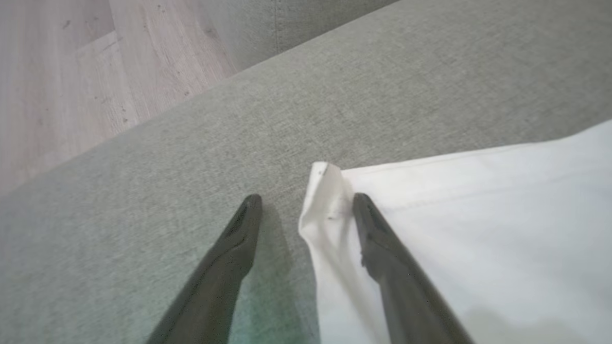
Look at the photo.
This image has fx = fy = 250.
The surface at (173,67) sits 64.9 cm from the camera.
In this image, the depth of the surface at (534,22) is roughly 12.8 cm.
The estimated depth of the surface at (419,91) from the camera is 11.9 cm.
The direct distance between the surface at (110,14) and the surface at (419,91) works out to 100.7 cm.
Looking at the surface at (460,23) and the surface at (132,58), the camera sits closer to the surface at (460,23).
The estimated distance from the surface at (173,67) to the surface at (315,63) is 64.1 cm.
